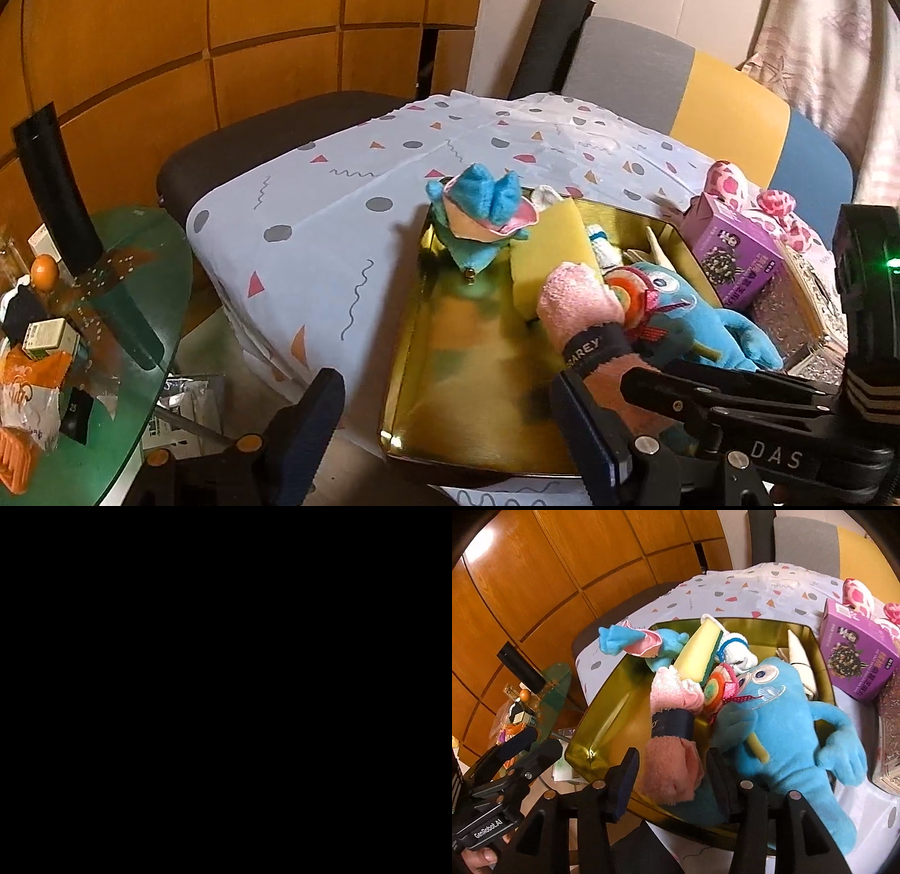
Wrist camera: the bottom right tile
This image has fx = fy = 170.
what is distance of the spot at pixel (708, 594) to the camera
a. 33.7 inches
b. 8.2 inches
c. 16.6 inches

c

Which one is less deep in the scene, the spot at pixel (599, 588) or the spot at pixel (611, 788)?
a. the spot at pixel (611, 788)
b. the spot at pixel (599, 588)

a

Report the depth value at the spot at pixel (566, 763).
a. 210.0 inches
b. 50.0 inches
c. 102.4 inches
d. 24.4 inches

d

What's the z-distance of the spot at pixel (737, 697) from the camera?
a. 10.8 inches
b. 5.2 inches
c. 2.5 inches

b

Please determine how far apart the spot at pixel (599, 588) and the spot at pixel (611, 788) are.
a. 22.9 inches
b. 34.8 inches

b

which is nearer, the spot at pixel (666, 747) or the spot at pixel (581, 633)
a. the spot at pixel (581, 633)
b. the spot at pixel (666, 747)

b

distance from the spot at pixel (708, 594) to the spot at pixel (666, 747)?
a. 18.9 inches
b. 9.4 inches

a

